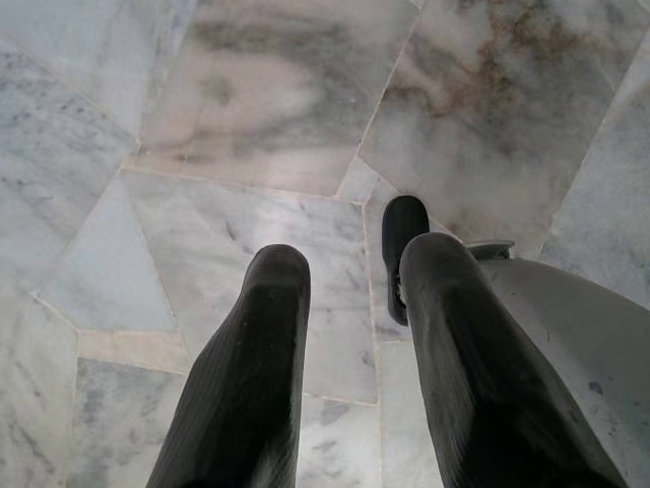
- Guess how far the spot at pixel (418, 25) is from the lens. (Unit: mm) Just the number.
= 613
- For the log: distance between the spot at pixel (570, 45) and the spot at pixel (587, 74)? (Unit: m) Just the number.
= 0.051
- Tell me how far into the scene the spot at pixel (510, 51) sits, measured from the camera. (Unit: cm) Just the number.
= 61.1
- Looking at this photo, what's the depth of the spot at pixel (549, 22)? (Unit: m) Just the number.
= 0.607
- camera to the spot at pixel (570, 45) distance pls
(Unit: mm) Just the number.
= 609
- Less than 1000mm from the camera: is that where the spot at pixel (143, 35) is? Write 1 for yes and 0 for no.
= 1
